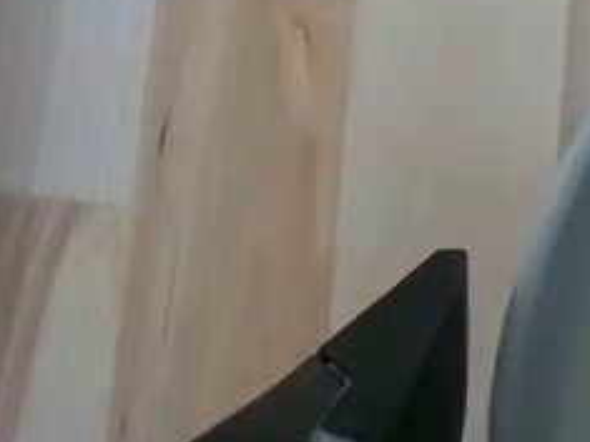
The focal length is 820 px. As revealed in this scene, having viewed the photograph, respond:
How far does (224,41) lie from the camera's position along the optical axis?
0.172m

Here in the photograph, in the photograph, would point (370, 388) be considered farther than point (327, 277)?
No

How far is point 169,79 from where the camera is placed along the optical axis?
0.575 ft

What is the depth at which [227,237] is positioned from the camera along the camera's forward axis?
172mm

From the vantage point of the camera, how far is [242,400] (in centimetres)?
17.1

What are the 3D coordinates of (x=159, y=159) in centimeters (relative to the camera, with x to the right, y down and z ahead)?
(-2.7, -1.3, 17.6)

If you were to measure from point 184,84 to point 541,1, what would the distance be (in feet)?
0.245

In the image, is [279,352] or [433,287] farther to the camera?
[279,352]

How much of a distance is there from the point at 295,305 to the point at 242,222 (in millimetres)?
20

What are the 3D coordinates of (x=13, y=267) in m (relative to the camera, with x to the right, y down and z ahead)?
(-0.056, 0.009, 0.185)

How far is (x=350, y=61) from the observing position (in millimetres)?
165

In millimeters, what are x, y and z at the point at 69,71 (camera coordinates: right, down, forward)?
(-46, -31, 182)

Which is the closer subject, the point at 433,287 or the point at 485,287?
the point at 433,287

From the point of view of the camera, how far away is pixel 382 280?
163 mm

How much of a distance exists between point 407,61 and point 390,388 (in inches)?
4.07

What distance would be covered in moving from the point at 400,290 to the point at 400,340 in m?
0.014

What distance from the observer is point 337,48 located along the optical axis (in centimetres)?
16.5

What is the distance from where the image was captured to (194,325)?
174mm

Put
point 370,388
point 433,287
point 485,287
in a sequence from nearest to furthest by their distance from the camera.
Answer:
point 370,388, point 433,287, point 485,287

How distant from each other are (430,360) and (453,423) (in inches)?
0.73

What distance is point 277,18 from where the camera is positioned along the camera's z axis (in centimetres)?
16.9

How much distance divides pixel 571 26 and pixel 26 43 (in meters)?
0.113

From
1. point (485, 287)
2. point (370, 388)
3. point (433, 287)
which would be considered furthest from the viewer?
point (485, 287)
